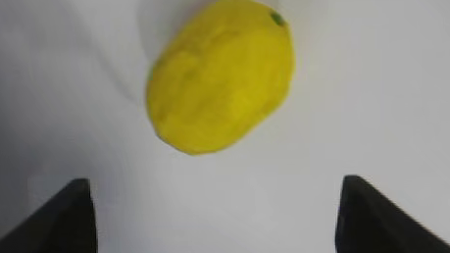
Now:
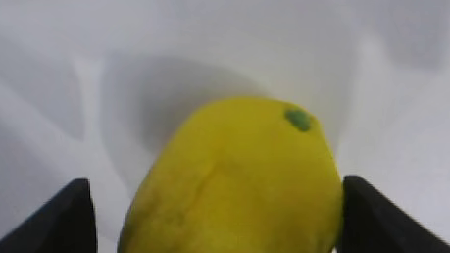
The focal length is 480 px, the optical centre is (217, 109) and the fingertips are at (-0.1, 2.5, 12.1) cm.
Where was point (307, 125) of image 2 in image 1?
[282, 22]
